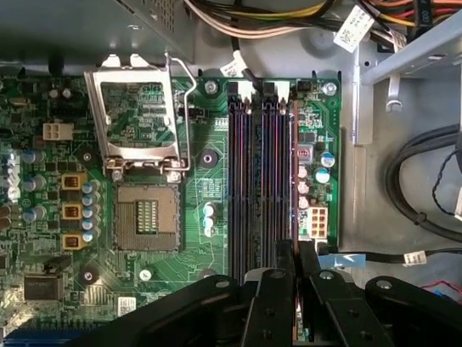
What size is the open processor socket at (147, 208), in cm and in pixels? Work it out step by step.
Physical span ≈ 4.0 cm
Endpoints: (147, 185), (147, 250)
Apparent span = 250 - 185 = 65 px
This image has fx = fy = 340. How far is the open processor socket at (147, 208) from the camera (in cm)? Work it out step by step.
Depth = focal length × physical span / apparent span = 340 × 4.0 / 65 = 20.9 cm
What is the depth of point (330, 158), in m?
0.198
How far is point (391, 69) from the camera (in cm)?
15.3
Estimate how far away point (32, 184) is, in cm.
19.7
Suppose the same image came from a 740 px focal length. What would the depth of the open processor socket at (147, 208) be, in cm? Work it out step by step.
Depth = focal length × physical span / apparent span = 740 × 4.0 / 65 = 45.5 cm
